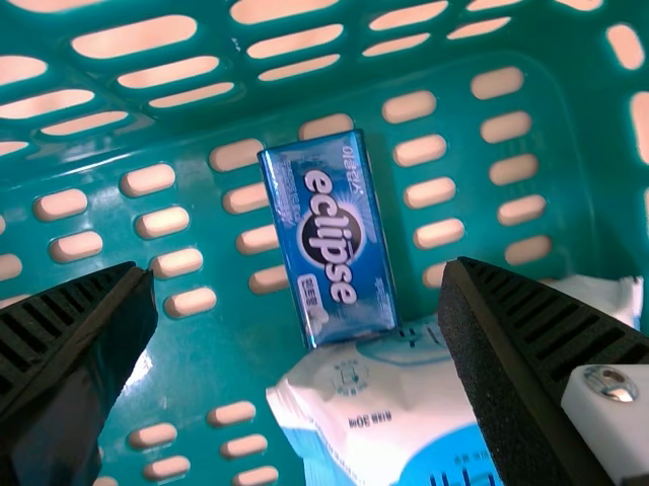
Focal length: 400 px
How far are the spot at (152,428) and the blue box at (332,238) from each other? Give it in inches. roughly 4.9 inches
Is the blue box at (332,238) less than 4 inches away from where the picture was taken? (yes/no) No.
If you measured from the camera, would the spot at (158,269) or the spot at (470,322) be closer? The spot at (470,322) is closer to the camera.
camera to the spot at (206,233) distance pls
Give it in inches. I'd say 6.5 inches.
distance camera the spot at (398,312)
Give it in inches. It's roughly 6.0 inches from the lens.
